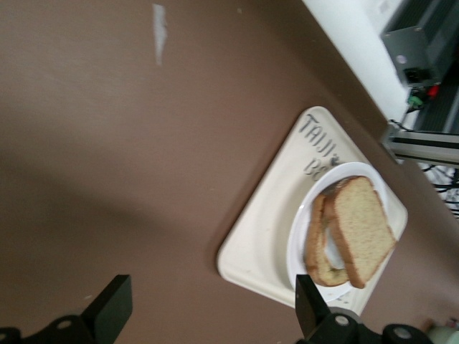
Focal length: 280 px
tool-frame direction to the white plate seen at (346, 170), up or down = up
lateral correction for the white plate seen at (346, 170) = right
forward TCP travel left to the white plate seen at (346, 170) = 24.1 centimeters
